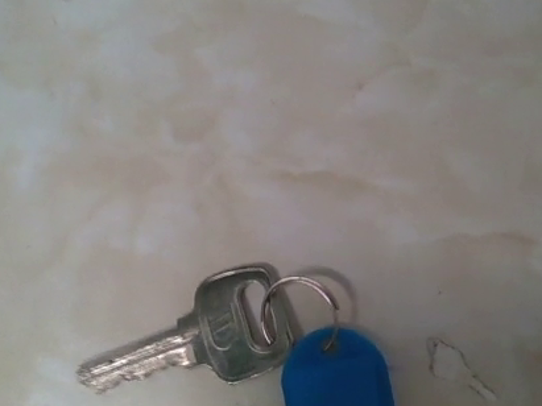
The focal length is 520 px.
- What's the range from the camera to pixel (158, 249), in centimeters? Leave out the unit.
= 12.5
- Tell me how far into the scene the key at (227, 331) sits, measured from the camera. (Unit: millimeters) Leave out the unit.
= 115
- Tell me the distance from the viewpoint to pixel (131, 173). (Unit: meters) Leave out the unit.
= 0.132
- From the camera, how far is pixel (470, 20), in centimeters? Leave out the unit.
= 11.7
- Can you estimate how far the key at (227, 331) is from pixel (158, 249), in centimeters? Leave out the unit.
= 2.6
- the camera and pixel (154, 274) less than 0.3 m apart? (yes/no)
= yes
